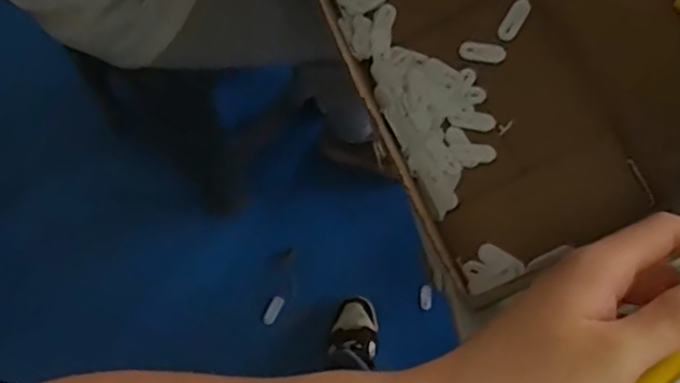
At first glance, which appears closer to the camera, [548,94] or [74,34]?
[548,94]

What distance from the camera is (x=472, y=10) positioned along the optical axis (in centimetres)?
79.2

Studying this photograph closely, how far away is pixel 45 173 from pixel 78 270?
211 millimetres

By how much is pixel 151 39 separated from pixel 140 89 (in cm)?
45.3

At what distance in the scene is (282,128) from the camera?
1.525 metres

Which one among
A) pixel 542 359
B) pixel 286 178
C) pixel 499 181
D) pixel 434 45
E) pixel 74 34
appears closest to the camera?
pixel 542 359

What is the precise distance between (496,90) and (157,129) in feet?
3.193

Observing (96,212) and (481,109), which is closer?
(481,109)

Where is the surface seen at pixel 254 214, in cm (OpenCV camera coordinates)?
(-17.8, 5.1, 153.3)

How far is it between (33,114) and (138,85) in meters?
0.216

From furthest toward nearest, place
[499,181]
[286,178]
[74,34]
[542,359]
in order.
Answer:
[286,178] > [74,34] > [499,181] > [542,359]

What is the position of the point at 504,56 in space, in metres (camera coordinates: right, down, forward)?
(0.177, -0.145, 0.756)

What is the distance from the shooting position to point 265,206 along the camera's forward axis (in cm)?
153.0

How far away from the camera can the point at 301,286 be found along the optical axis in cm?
146.8

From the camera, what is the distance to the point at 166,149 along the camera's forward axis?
1561mm

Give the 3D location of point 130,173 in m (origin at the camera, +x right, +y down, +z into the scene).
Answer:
(-0.438, -0.035, 1.559)

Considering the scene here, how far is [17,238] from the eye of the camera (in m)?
1.529

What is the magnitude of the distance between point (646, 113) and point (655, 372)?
50.6 centimetres

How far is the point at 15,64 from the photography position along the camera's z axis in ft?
5.034

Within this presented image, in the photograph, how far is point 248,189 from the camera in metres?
1.542

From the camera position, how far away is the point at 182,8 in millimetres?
1068

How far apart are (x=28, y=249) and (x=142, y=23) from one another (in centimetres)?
68.5

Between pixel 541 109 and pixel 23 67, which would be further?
pixel 23 67
